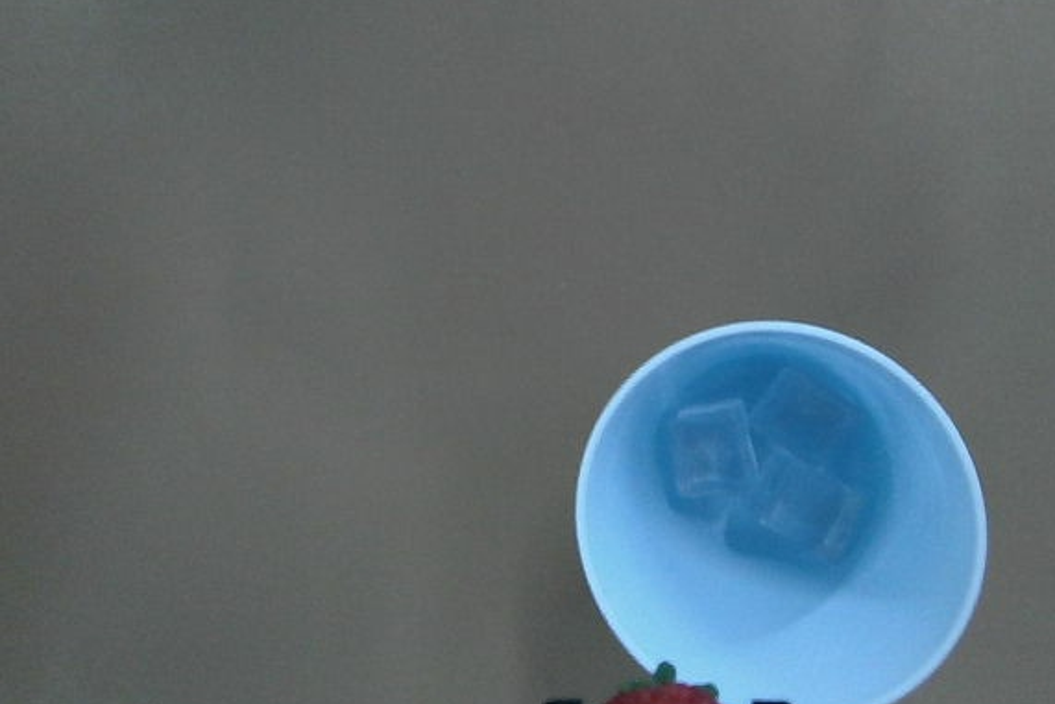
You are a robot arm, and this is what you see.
Side to side, the width of the ice at column 799, row 514 is about three centimetres.
The camera is separated from the ice at column 799, row 514 by twenty-three centimetres.
